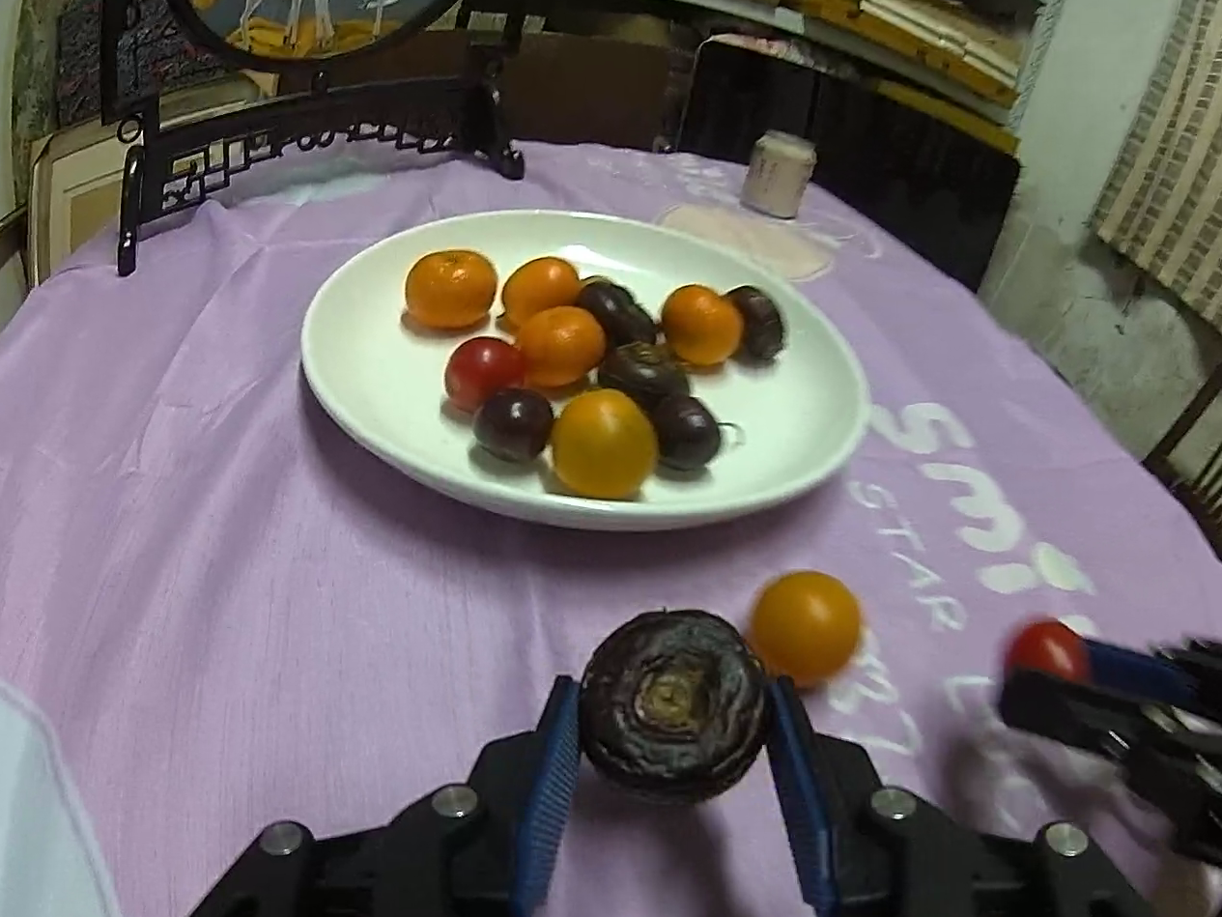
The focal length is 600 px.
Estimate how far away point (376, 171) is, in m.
0.449
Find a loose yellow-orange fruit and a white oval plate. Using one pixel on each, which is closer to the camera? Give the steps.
Loose yellow-orange fruit: pixel (805, 625), depth ≈ 16.6 cm
White oval plate: pixel (381, 389), depth ≈ 21.7 cm
Comparison: 16.6 < 21.7
Closer: loose yellow-orange fruit
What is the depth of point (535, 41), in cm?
84.1
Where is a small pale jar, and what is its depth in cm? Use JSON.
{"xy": [778, 172], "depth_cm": 52.3}
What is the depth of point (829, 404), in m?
0.266
